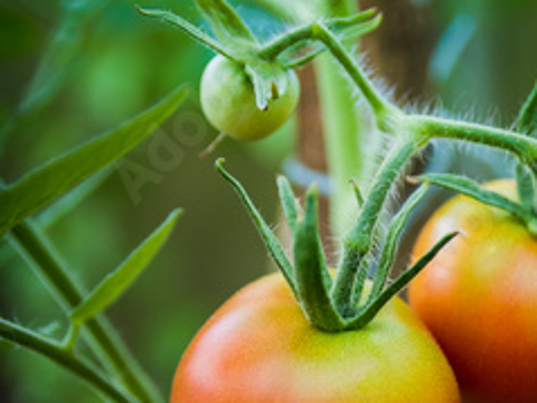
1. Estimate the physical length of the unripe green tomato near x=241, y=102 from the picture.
Around 19 millimetres.
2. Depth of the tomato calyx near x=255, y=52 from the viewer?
Around 297 millimetres.
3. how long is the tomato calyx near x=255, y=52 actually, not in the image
Around 46 millimetres.
